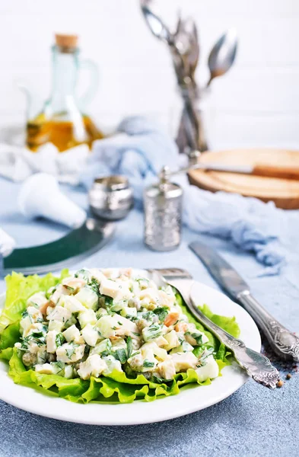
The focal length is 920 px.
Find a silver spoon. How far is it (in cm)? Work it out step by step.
Location: (222, 55)
Edge pixels: (207, 87), (233, 29)
Span in the image = sqrt((233 - 207)^2 + (87 - 29)^2) = 64 px
Real span: about 9.5 cm
Depth = focal length * real span / span in the image = 920 * 9.5 / 64 = 136.6 cm
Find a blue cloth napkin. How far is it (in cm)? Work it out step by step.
Location: (198, 203)
Edge pixels: (103, 139), (285, 254)
Span in the image = sqrt((285 - 103)^2 + (254 - 139)^2) = 215 px
Real span: about 27.1 cm
Depth = focal length * real span / span in the image = 920 * 27.1 / 215 = 116.0 cm
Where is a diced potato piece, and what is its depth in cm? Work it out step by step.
Location: (92, 367)
Edge pixels: (78, 374), (103, 360)
Span in the image = sqrt((103 - 78)^2 + (374 - 360)^2) = 29 px
Real span: about 2.4 cm
Depth = focal length * real span / span in the image = 920 * 2.4 / 29 = 76.1 cm
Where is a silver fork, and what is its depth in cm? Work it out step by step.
Location: (231, 343)
Edge pixels: (158, 268), (275, 385)
Span in the image = sqrt((275 - 158)^2 + (385 - 268)^2) = 165 px
Real span: about 14.3 cm
Depth = focal length * real span / span in the image = 920 * 14.3 / 165 = 79.7 cm
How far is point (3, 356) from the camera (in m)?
0.80
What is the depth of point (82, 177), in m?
1.31
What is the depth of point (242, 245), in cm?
110.0
